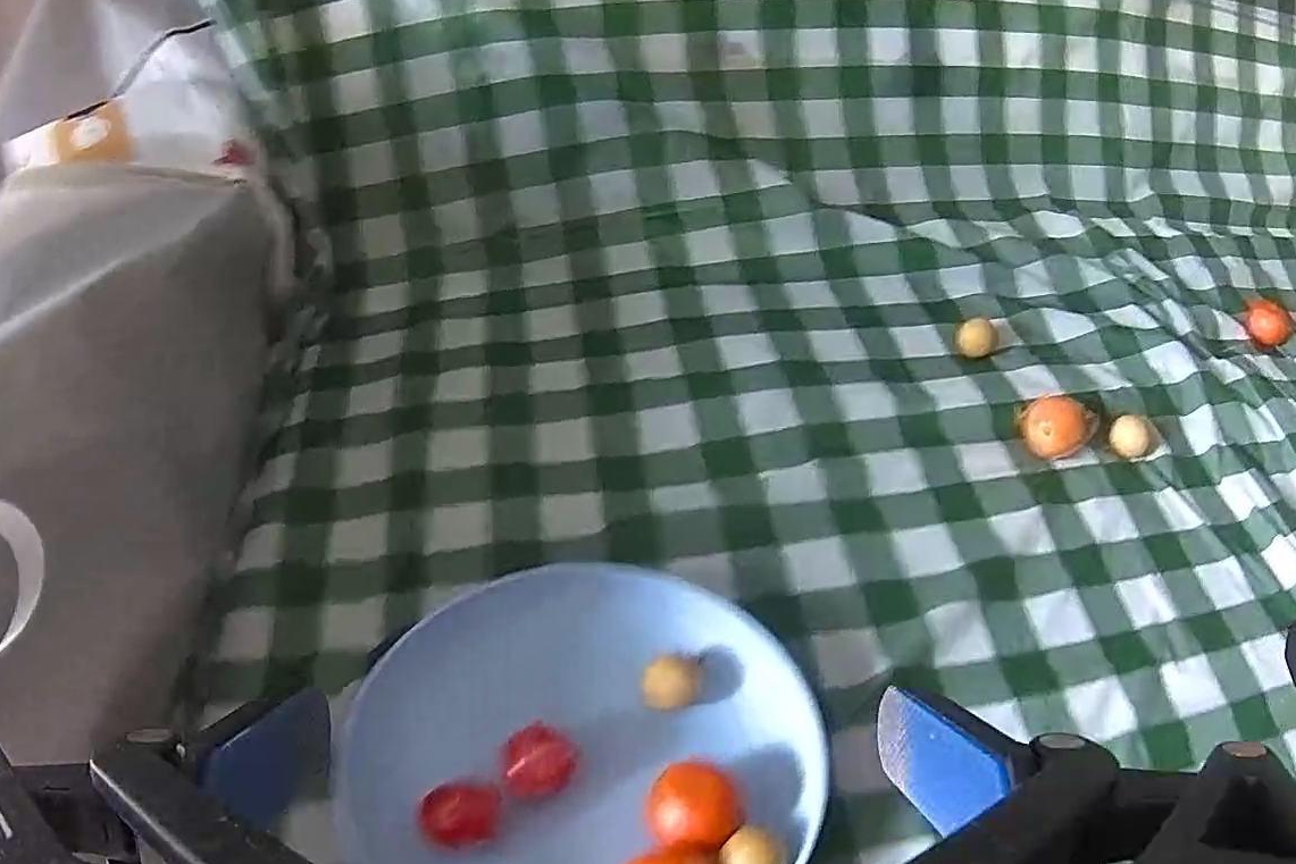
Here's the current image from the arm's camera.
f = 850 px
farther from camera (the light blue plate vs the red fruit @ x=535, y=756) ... light blue plate
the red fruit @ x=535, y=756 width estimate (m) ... 0.03
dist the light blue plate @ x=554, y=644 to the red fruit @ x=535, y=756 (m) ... 0.07
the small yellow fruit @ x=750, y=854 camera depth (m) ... 0.29
